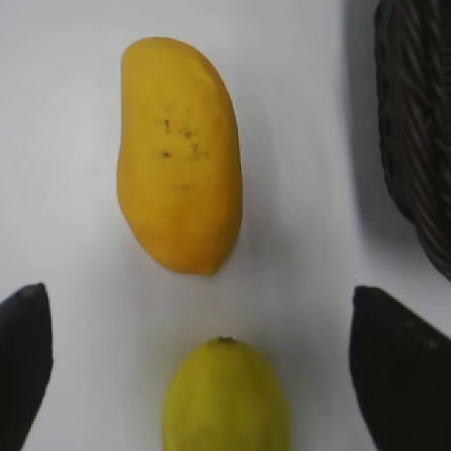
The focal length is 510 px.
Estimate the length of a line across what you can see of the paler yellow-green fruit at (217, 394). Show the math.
Real size ≈ 5.5 cm
Opposite edges: (166, 394), (284, 394)
Size in the image = 284 − 166 = 118 px
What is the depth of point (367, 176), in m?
0.277
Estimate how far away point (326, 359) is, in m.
0.271
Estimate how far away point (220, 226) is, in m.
0.228
